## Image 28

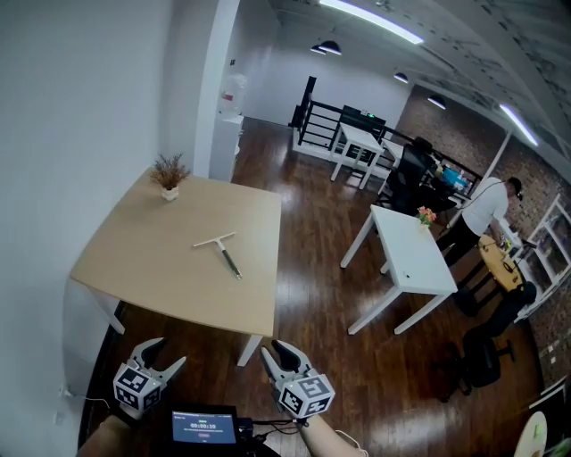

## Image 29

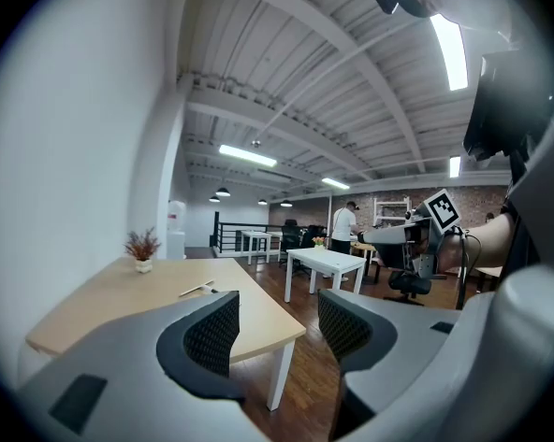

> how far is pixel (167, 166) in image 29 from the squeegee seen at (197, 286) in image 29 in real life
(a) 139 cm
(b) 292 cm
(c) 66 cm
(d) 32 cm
(a) 139 cm
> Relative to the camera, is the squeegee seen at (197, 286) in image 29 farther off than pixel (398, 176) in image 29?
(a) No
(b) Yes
(a) No
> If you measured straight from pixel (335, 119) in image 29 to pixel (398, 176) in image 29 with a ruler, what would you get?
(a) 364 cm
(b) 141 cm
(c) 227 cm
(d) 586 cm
(a) 364 cm
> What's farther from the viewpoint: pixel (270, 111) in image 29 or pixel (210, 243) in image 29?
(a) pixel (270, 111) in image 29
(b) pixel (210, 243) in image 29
(b) pixel (210, 243) in image 29
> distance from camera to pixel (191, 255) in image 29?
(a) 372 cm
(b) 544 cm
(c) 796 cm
(a) 372 cm
